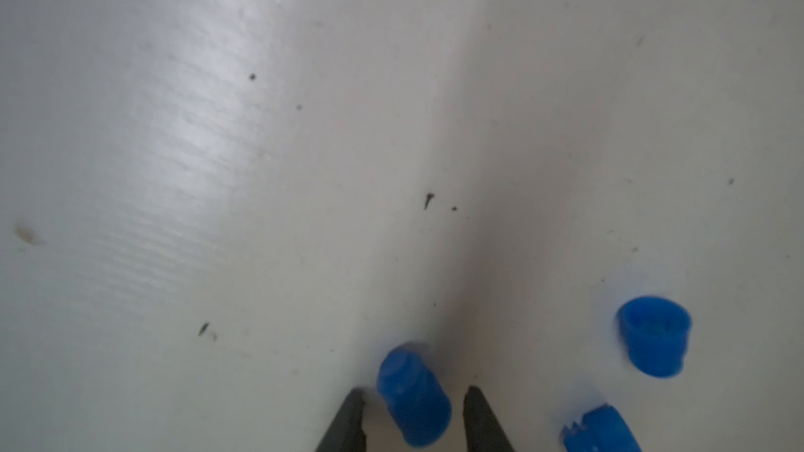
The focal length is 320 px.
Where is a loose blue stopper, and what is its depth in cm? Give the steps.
Position in the image: (415, 396)
Edge pixels: (388, 410), (438, 381)
Apparent span = √((438 - 388)² + (410 - 381)²) = 58 px
True span ≈ 1.6 cm
Distance = focal length × true span / apparent span = 320 × 1.6 / 58 = 8.8 cm
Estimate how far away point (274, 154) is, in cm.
7.4
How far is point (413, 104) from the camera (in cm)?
7.5
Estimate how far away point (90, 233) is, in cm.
7.3
